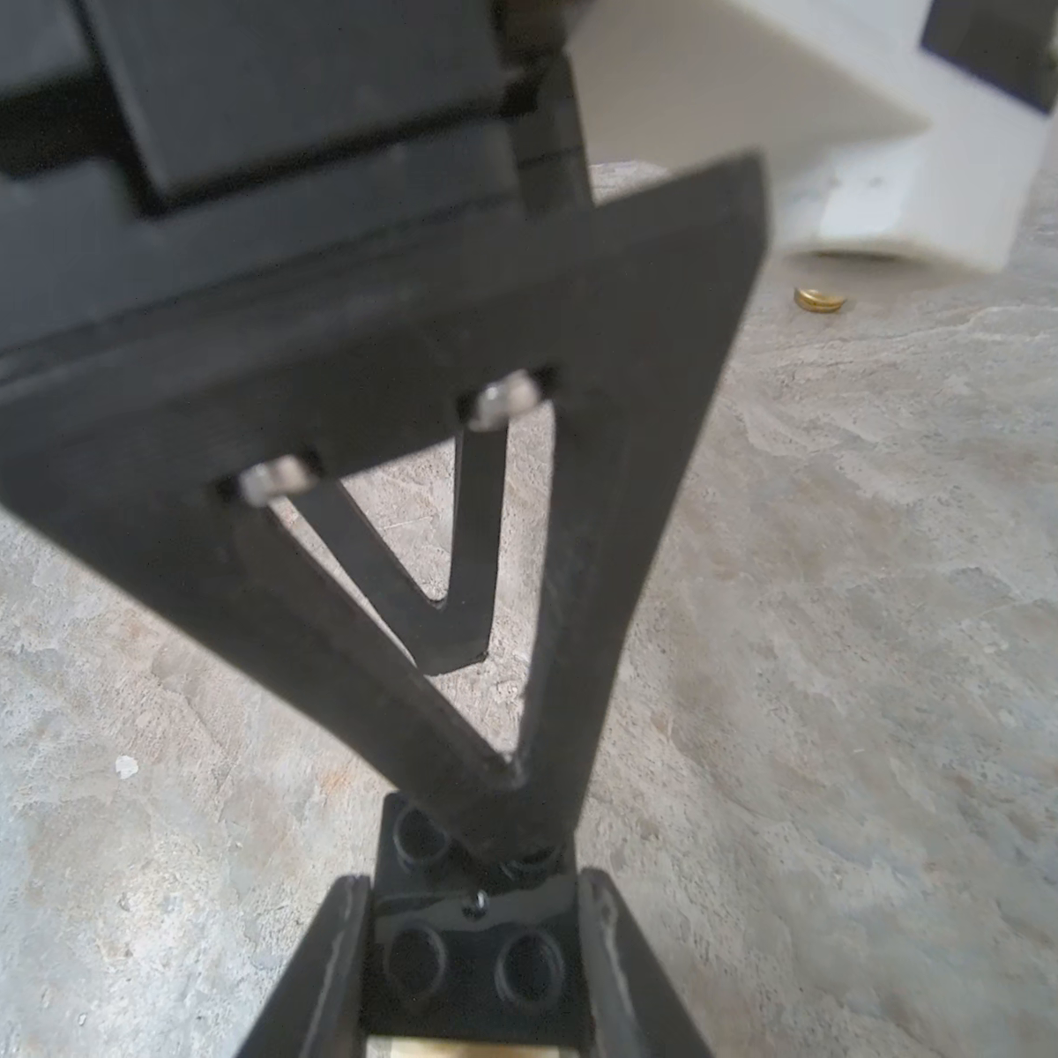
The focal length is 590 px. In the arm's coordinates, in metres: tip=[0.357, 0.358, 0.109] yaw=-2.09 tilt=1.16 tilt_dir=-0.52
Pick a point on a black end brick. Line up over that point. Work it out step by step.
Black end brick: at (469, 957)
Spot straight below the gripper: (467, 899)
Gap right in the picture ≈ 0.000 m
Gap up in the picture ≈ -0.009 m
Picture right, in the arm's axes = (cos(yaw), sin(yaw)) = (cos(-2.09), sin(-2.09)) = (-0.496, -0.868)
Picture up, in the arm's axes = (-sin(yaw), cos(yaw)) = (0.868, -0.496)
Move = gap right * picture right + gap up * picture up = 0.000 * (-0.496, -0.868) + (-0.009) * (0.868, -0.496) = (-0.008, 0.004) m
New position = tip + move = (0.357, 0.358) + (-0.008, 0.004) = (0.349, 0.362) m
Length of the move = sqrt((-0.008)^2 + 0.004^2) = 0.009 m
Lined up before the move (within 0.02 m)? 0.009 < 0.02, so yes
